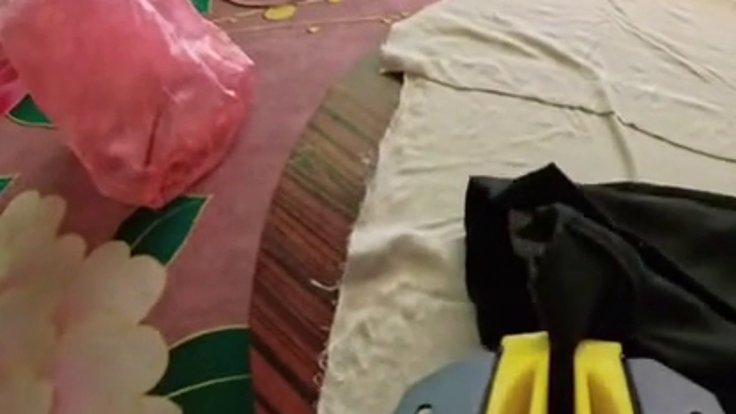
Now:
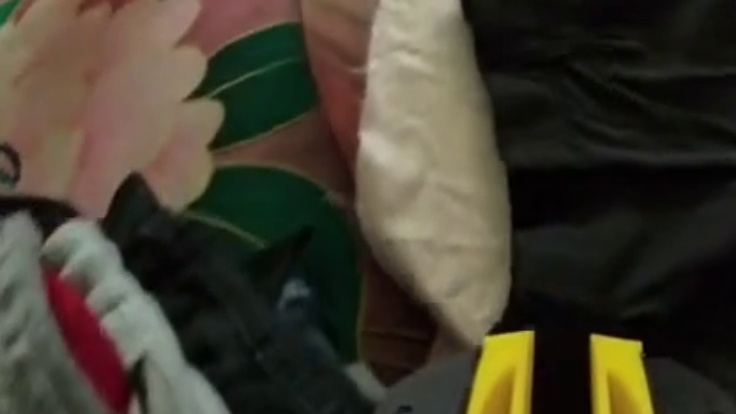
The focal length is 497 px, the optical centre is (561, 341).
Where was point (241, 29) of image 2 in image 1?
[202, 323]
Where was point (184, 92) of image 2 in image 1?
[146, 384]
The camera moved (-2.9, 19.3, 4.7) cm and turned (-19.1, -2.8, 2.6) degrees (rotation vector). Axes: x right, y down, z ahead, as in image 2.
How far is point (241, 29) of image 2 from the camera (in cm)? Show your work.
In image 1: (202, 323)
Lens distortion: too large to triangulate
Depth by eye ≈ 43.4 cm
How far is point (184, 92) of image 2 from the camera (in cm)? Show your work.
In image 1: (146, 384)
Lens distortion: too large to triangulate
Depth by eye ≈ 41.9 cm
